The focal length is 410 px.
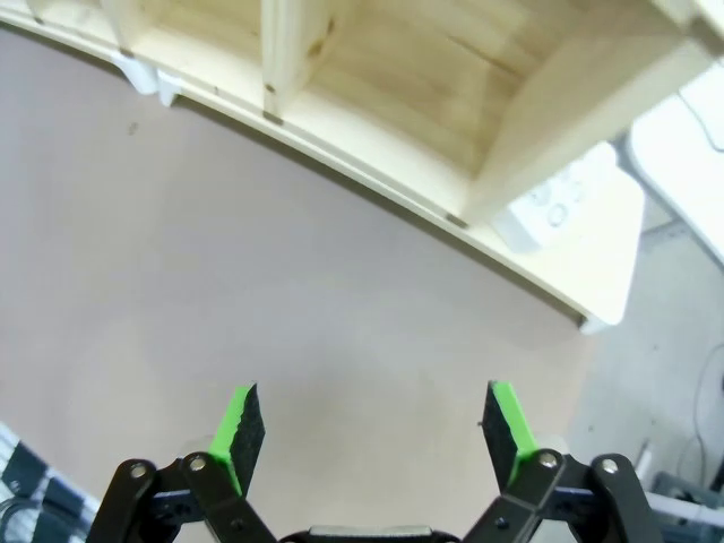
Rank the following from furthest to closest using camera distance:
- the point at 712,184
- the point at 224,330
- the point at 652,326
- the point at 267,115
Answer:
the point at 652,326 > the point at 712,184 > the point at 224,330 > the point at 267,115

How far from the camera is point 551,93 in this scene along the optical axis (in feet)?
0.868

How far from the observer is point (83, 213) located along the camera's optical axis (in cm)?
35.5

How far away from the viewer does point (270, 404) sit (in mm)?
363

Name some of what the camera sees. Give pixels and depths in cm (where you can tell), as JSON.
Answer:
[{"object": "white power strip", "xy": [560, 204], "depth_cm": 35.5}, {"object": "cable", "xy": [699, 119]}]

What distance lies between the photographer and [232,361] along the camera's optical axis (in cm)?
36.3

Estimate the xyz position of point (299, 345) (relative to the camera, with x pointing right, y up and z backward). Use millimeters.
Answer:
(-59, -61, -377)

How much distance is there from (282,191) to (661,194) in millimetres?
602

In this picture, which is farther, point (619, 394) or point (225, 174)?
point (619, 394)

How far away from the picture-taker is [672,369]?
1555 millimetres

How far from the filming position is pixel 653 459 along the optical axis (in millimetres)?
1442

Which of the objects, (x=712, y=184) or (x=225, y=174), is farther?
(x=712, y=184)

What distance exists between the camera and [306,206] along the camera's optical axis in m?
0.400

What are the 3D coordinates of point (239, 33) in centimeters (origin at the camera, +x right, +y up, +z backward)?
(-12.3, 24.6, -34.5)

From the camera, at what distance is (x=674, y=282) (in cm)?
165.1

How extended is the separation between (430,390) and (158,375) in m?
0.264

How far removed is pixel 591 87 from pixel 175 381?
0.401 m

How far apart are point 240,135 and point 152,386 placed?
268 mm
